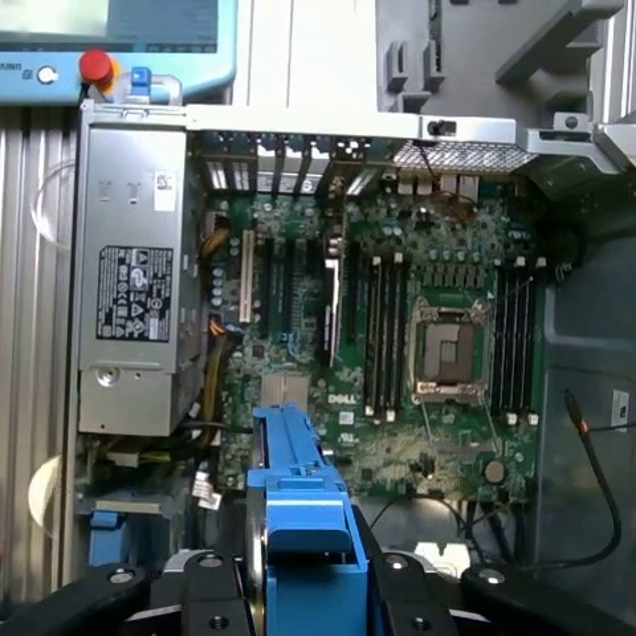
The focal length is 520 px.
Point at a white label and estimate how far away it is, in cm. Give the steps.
Pixel: (166, 179)
Edge pixels: (164, 172), (164, 211)
Apparent size = 211 − 172 = 39 px
Real size ≈ 2.6 cm
Depth = focal length × real size / apparent size = 520 × 2.6 / 39 = 34.7 cm
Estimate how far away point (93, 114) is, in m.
0.350
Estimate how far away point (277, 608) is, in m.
0.097
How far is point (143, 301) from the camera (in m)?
0.356
